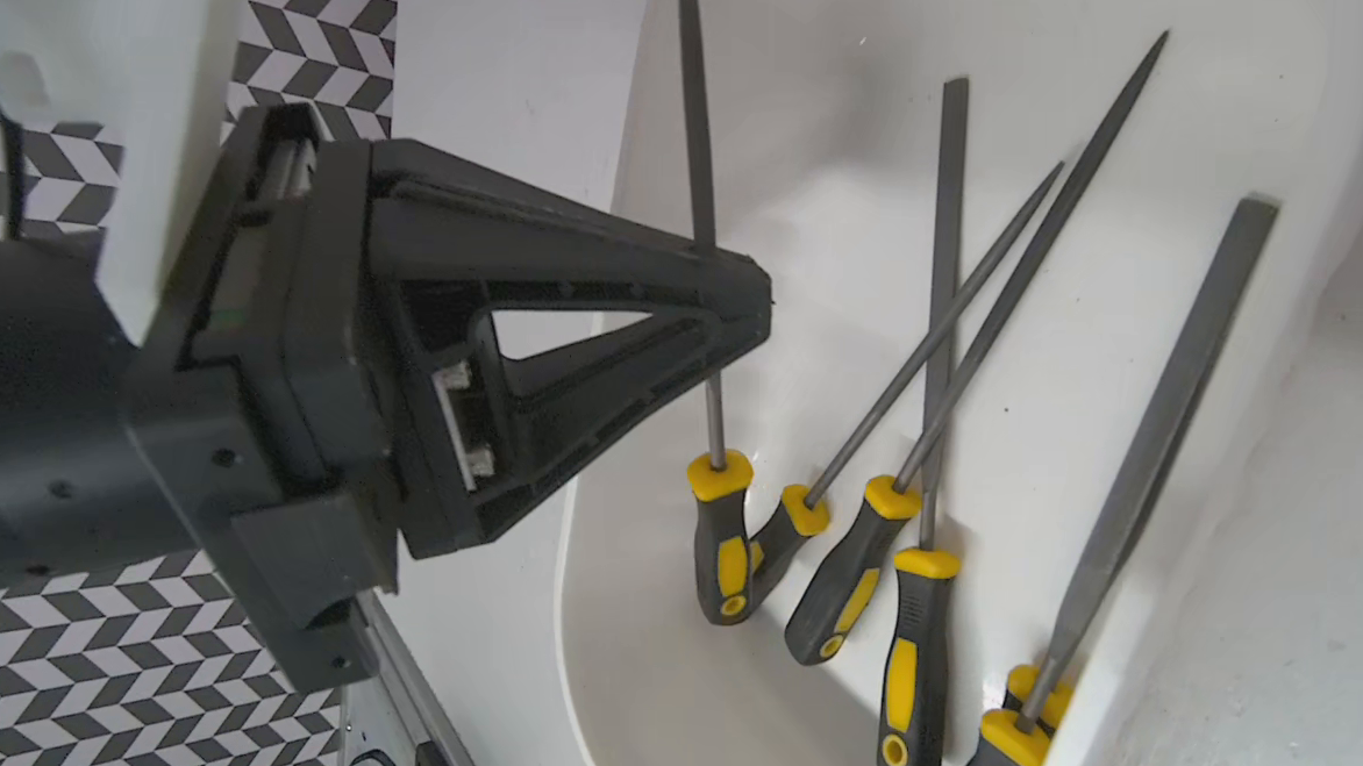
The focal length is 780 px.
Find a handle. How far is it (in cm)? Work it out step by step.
Location: (846, 581)
Edges: (798, 662), (898, 490)
Size in the image = √((898 - 798)² + (662 - 490)²) = 199 px
True size ≈ 6.1 cm
Depth = focal length × true size / size in the image = 780 × 6.1 / 199 = 23.9 cm
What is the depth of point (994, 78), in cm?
19.6
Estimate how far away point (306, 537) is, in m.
0.119
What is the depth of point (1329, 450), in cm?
15.1
